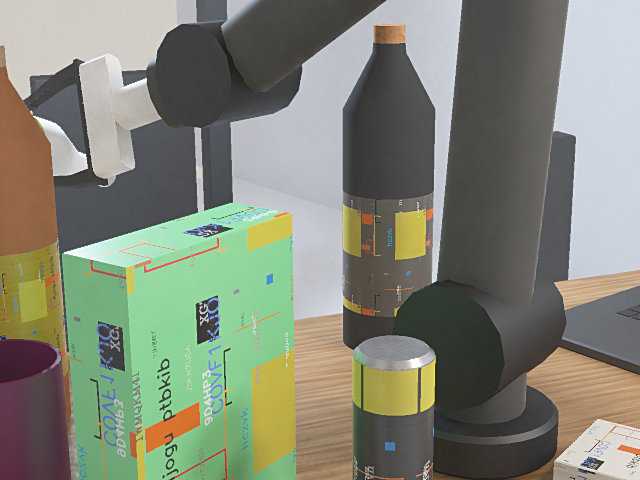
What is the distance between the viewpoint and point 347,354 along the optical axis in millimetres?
1043

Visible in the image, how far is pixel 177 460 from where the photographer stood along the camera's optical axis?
0.687 metres

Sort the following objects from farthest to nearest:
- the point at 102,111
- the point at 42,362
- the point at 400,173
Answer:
1. the point at 102,111
2. the point at 400,173
3. the point at 42,362

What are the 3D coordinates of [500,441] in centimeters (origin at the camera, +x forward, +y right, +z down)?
(78.8, 13.2, 14.7)

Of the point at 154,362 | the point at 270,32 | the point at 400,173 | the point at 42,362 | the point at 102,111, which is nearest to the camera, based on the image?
the point at 154,362

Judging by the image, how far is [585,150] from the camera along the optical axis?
3584mm

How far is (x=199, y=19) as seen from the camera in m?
2.577

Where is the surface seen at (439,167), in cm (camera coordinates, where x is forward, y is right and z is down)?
(418.3, 46.4, -28.2)

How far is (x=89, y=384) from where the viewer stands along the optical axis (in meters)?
0.667

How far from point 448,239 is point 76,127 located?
185.0 cm

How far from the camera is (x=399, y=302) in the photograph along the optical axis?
3.363 feet

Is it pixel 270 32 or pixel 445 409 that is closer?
pixel 445 409

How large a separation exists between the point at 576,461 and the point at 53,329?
1.380ft

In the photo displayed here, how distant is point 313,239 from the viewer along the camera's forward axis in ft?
14.109

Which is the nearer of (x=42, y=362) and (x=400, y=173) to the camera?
(x=42, y=362)

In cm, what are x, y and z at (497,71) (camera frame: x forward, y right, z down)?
(73.3, 12.1, -11.5)

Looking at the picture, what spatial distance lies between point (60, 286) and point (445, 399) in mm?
326

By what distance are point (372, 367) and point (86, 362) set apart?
177mm

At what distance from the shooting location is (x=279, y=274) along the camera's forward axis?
2.446ft

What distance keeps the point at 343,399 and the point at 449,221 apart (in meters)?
0.229

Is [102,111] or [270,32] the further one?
[102,111]

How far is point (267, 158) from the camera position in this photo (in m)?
5.165

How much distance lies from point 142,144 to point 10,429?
6.219 feet
